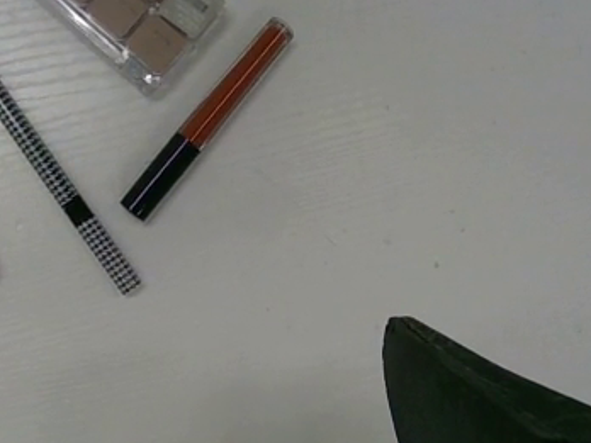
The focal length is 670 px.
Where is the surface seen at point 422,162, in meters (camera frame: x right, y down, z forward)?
(0.056, -0.026, 0.311)

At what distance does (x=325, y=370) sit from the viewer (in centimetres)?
29.7

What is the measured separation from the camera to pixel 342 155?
11.88 inches

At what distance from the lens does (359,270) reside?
0.30m

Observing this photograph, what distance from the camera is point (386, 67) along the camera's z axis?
309mm

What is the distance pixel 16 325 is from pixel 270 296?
10.9cm

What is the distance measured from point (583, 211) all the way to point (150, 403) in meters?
0.22

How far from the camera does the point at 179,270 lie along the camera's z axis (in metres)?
0.28

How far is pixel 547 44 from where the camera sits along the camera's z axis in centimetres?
32.9

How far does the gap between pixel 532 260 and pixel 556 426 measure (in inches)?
9.77

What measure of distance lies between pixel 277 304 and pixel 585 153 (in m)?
0.16

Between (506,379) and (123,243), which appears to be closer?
(506,379)

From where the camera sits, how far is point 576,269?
32.9 cm

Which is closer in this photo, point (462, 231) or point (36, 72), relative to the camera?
point (36, 72)

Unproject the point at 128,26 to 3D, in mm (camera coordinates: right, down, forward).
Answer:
(-69, -80, 269)

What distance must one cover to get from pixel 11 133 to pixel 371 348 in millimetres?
181

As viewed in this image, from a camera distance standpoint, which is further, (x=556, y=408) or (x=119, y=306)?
(x=119, y=306)

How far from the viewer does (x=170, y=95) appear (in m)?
0.28

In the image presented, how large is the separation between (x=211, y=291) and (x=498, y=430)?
7.95 inches

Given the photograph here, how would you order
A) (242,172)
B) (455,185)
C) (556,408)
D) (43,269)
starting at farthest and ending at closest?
(455,185)
(242,172)
(43,269)
(556,408)

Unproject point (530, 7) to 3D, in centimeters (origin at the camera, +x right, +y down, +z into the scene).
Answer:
(10.7, -9.8, 32.7)

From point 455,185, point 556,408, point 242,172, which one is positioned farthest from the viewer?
point 455,185

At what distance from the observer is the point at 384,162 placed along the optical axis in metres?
0.31
